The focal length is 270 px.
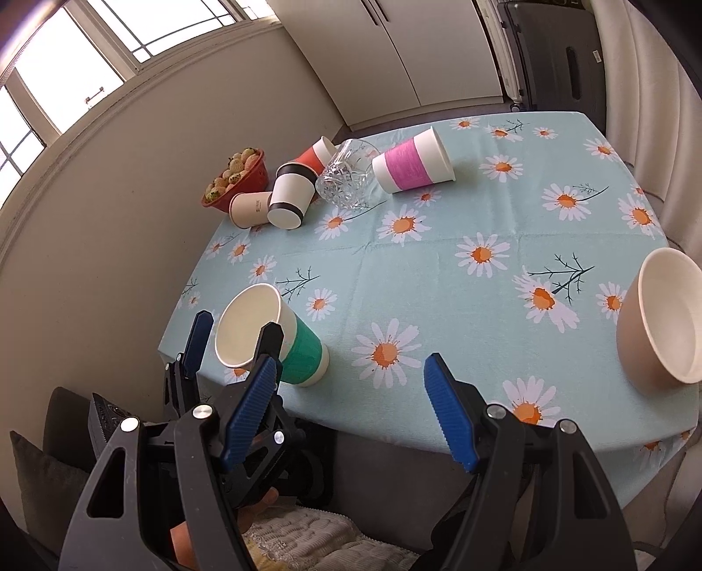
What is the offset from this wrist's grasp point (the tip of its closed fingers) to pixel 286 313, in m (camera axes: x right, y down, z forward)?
(-0.047, -0.021, 0.071)

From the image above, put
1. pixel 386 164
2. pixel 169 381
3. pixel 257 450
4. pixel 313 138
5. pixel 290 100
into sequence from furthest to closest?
pixel 313 138, pixel 290 100, pixel 386 164, pixel 169 381, pixel 257 450

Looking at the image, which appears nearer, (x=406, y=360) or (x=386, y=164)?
(x=406, y=360)

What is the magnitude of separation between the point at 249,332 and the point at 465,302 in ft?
0.639

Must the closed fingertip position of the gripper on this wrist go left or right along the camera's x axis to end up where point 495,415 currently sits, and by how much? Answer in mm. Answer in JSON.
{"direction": "right", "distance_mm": 45}

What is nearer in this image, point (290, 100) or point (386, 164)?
point (386, 164)

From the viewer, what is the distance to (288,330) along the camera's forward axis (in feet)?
0.656

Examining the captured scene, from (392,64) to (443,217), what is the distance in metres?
1.412

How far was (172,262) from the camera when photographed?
707 millimetres

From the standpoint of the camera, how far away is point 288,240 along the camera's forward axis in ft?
1.317

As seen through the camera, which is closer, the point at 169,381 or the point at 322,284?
the point at 169,381

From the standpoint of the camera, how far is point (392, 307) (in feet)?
0.841

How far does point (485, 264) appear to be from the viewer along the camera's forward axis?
231 mm

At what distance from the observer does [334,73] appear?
119.9cm

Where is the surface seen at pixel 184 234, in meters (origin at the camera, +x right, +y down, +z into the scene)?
(-0.524, -0.185, 0.739)

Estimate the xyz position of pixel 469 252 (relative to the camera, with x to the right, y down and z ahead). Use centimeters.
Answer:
(12.0, -3.9, 24.7)

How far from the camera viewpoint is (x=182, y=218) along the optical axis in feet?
2.387

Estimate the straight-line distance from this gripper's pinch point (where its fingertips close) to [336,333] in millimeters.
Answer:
142

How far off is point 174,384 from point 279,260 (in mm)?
235

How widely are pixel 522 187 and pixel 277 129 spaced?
3.804 feet

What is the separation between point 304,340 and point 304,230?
0.221 metres

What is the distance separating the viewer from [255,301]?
0.741 feet

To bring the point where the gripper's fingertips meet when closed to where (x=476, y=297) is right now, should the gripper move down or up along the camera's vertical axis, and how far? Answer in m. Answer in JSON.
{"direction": "up", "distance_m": 0.032}

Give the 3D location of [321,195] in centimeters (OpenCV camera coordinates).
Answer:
(-3.8, -13.9, 37.0)

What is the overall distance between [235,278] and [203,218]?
535 mm

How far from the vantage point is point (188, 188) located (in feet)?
2.412

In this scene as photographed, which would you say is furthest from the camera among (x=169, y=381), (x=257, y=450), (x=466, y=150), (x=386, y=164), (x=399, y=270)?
(x=466, y=150)
